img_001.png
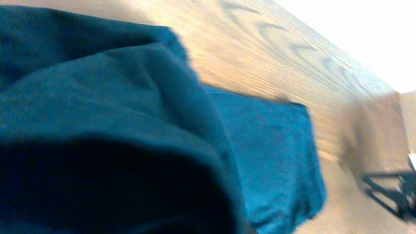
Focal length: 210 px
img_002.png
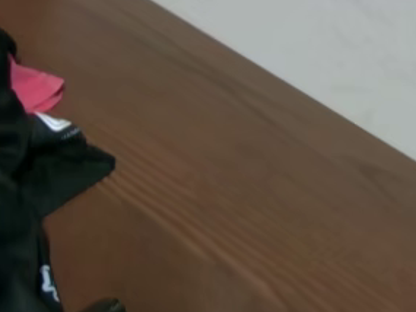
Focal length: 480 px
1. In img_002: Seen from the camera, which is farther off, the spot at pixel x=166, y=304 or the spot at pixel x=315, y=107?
spot at pixel x=315, y=107
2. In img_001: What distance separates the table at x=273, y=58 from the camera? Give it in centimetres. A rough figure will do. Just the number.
44
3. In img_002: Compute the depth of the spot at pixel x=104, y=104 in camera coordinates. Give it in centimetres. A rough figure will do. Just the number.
45
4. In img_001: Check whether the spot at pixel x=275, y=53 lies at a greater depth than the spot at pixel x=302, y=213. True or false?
true
